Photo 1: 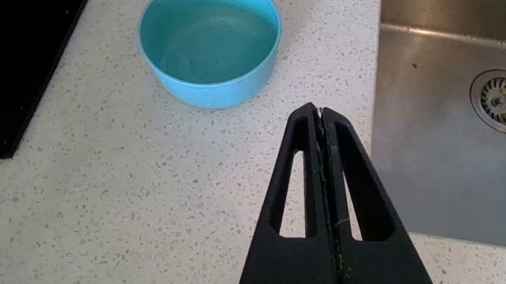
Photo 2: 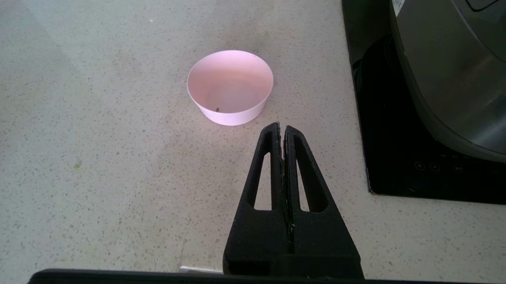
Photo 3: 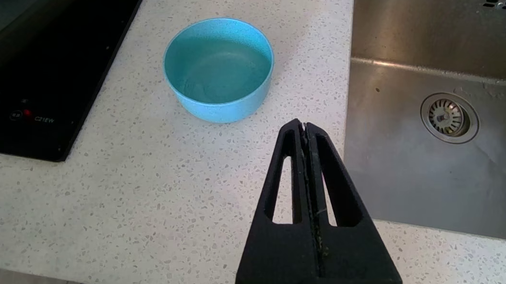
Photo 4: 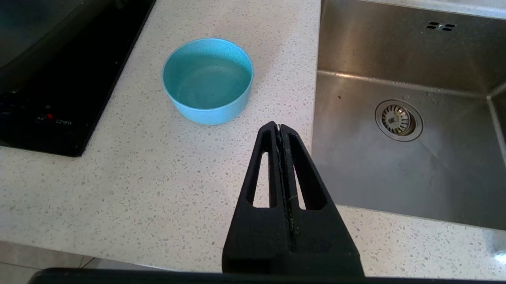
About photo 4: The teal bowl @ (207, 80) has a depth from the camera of thirty-four centimetres.
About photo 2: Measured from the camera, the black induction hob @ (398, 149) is thirty-three centimetres away.
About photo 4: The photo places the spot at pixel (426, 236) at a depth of twenty-eight centimetres.
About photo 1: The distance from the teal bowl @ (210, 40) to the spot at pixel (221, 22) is two centimetres.
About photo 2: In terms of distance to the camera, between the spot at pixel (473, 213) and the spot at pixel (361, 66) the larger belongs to the spot at pixel (361, 66).
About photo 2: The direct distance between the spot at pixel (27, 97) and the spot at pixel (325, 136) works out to forty-four centimetres.
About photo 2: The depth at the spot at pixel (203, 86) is thirty-seven centimetres.
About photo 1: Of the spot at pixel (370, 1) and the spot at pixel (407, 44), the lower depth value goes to the spot at pixel (370, 1).
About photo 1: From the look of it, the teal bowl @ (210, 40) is thirty-four centimetres from the camera.
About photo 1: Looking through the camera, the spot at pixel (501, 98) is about forty-six centimetres away.
